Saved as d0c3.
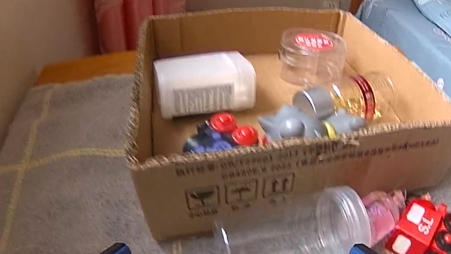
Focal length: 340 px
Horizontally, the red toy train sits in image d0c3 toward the right.
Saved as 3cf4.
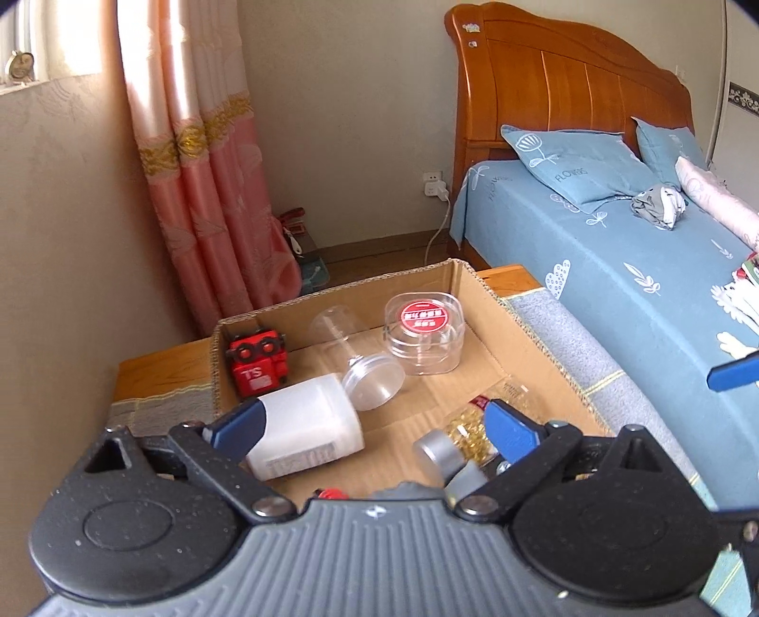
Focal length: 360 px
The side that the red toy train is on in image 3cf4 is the left.
